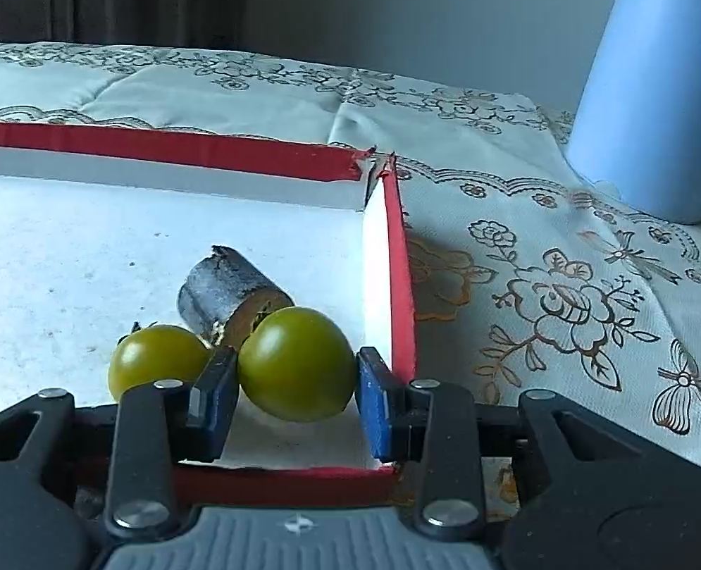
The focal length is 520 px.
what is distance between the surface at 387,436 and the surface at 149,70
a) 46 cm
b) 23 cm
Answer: a)
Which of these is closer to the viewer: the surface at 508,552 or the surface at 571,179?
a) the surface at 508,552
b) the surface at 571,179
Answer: a)
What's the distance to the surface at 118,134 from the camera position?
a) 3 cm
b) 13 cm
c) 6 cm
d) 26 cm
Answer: d)
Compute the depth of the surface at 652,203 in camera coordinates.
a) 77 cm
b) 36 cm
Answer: b)
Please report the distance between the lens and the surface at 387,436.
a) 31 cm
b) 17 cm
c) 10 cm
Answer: c)
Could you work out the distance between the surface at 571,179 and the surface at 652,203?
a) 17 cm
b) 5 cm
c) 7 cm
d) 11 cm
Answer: c)
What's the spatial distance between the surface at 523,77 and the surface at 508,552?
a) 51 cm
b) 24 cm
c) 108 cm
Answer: c)
